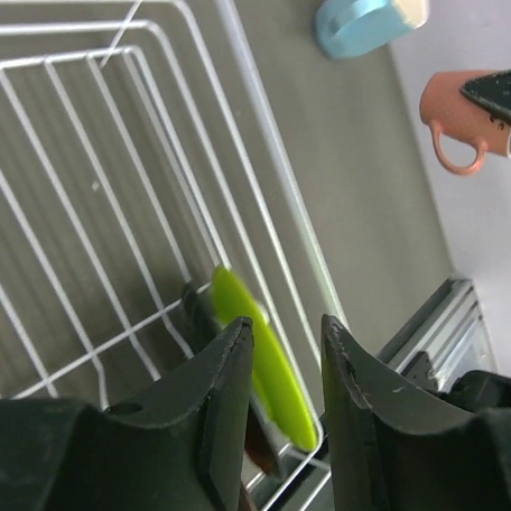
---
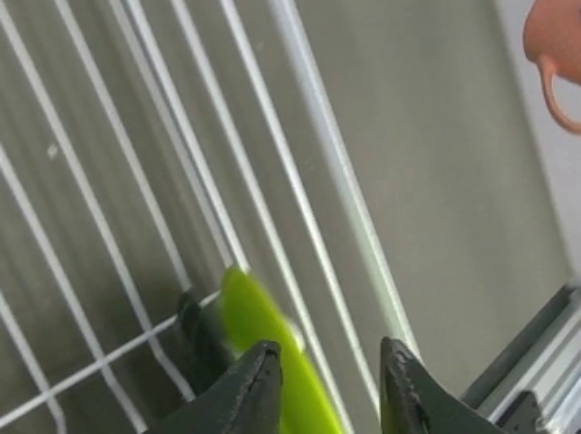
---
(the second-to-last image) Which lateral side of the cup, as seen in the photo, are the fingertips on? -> Left
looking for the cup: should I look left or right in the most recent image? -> Right
